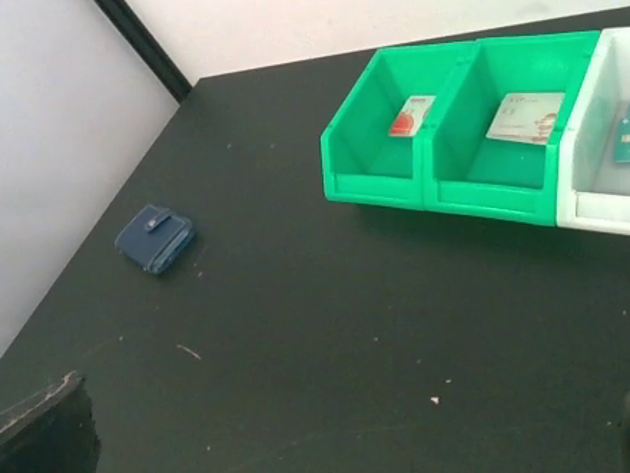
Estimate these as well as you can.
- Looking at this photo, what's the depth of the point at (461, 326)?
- 457 mm.
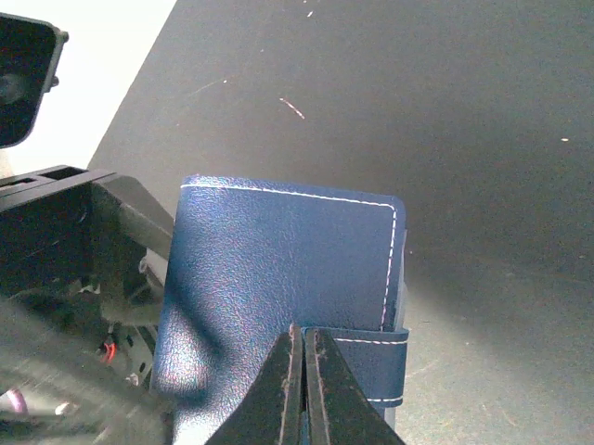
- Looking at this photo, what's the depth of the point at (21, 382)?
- 87 mm.
